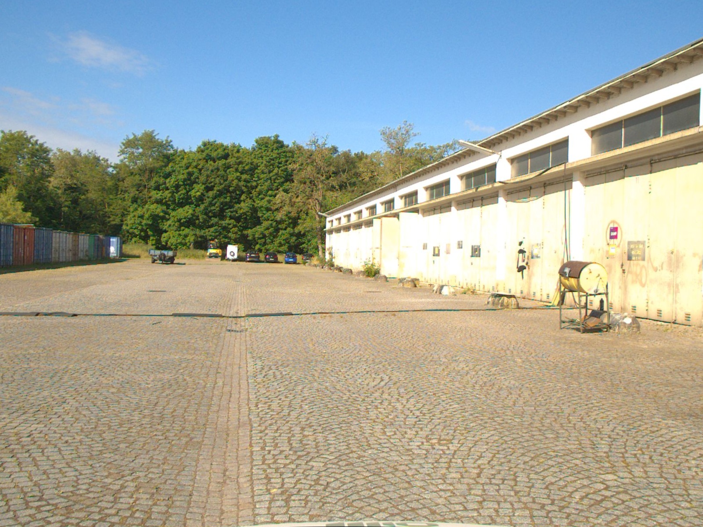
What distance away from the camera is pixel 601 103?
19.1 m

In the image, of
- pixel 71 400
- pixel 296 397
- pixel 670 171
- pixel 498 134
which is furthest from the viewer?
pixel 498 134

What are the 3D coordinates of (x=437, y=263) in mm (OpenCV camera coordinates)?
(4271, 12, 35240)

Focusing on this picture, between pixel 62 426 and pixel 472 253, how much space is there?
986 inches

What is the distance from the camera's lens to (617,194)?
60.7 feet

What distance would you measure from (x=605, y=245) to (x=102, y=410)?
15.4m

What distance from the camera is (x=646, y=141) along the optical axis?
56.5 ft

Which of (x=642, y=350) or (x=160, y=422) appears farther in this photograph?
(x=642, y=350)

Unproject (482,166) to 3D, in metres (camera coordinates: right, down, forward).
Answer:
(5.23, -3.68, 28.36)

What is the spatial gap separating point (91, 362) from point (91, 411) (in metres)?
3.05

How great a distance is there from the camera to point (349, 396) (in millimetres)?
7741

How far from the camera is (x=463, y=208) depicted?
31141mm

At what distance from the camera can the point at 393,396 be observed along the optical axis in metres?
7.75

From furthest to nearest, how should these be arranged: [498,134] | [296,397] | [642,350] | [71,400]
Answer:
1. [498,134]
2. [642,350]
3. [296,397]
4. [71,400]

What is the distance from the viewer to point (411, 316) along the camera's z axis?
17.5m

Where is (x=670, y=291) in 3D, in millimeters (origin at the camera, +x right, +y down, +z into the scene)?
(7209, 604, 16089)

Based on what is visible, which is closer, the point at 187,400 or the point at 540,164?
the point at 187,400

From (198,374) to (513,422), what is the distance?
13.7 ft

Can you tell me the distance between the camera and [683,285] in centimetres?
1567

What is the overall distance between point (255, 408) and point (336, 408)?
2.69 feet

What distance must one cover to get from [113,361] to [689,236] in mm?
12209

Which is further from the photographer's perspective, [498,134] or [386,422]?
[498,134]

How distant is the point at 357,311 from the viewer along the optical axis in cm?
1859
